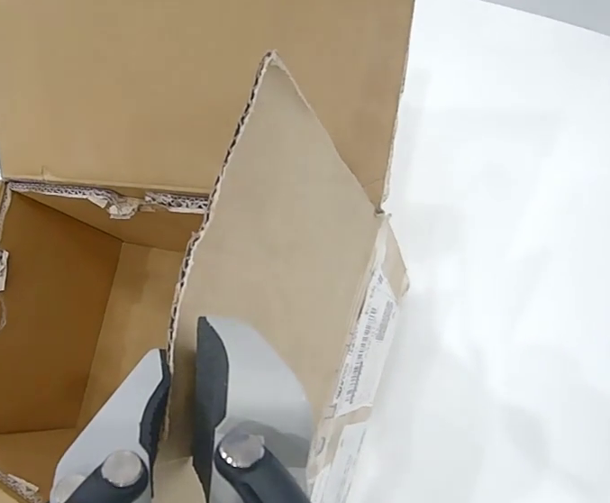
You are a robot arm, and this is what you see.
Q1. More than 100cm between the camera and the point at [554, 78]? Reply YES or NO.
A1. NO

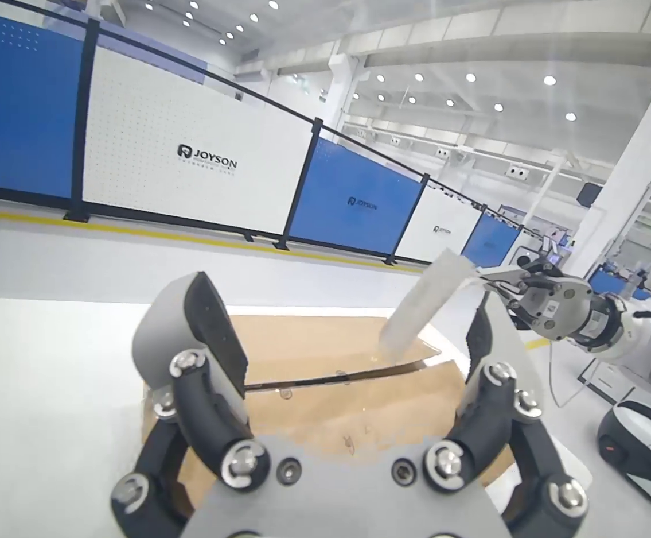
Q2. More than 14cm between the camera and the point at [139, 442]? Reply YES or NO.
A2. YES

